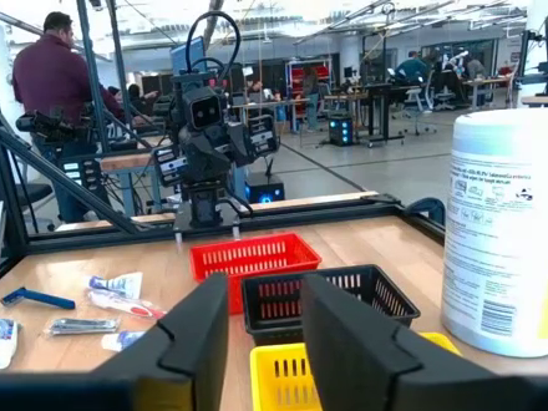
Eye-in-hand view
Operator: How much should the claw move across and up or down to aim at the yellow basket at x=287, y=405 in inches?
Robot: Right by 1.4 in / down by 7.9 in.
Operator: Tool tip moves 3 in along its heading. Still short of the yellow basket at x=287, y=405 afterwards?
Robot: Yes.
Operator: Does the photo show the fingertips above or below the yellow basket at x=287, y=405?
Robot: Above.
